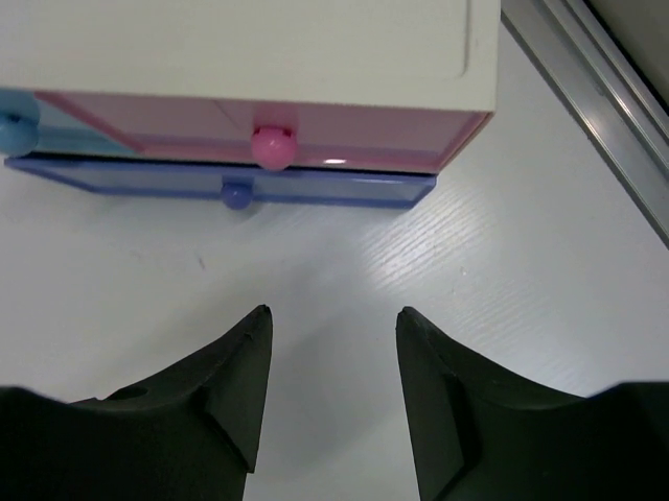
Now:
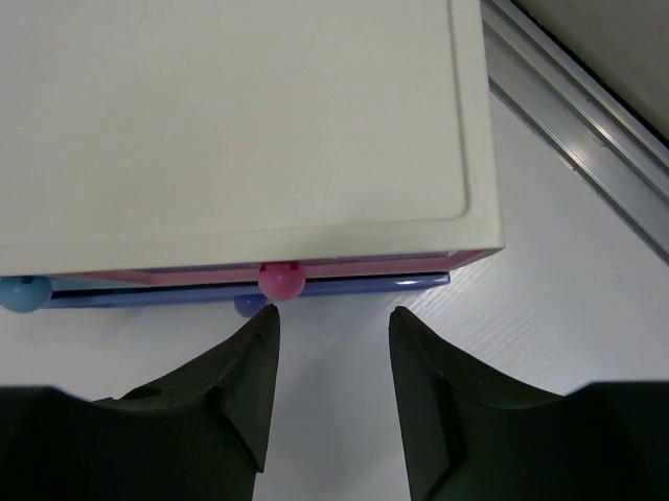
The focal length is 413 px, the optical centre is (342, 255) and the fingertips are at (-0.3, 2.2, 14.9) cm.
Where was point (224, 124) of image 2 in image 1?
out of view
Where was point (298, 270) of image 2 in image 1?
[290, 137]
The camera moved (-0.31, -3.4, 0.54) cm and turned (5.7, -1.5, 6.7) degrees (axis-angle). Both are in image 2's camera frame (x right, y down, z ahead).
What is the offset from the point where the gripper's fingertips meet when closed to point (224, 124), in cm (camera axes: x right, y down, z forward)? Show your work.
In image 1: out of view, so can't triangulate
Depth by eye ≈ 13.4 cm
Right of the camera = (x - centre x) * depth / focal length = (224 - 342) * 13.4 / 413 = -3.8 cm
Down from the camera = (y - centre y) * depth / focal length = (124 - 255) * 13.4 / 413 = -4.3 cm
Offset = (right, down, depth) - fingertips = (-3.8, -4.3, 13.4) - (-0.3, 2.2, 14.9) = (-3.5, -6.5, -1.5) cm
Between the fingers? no
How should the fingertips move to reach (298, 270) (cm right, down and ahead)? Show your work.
In image 1: (290, 137)
Lens distortion: small
With the camera's turn undone = (290, 137) rotated by (-5.7, 1.5, -6.7) degrees = (291, 187)
Disparity in y = 187 - 270 = -83 px
Pixels from centre = 187 - 255 = -68 px
Depth = (focal length * move down - pixels from centre * move ahead) / disparity = (413 * (-3.4) - (-68) * 0.54) / (-83) = (-1404.2 - (-36.72)) / (-83) = -1367.48 / (-83) = 16.5 cm
Right of the camera = (x - centre x) * depth / focal length = (298 - 342) * 16.5 / 413 = -1.8 cm
Down from the camera = (y - centre y) * depth / focal length = (270 - 255) * 16.5 / 413 = 0.6 cm
Offset = (right, down, depth) - fingertips = (-1.8, 0.6, 16.5) - (-0.3, 2.2, 14.9) = (-1.5, -1.6, 1.6) cm
Between the fingers? no
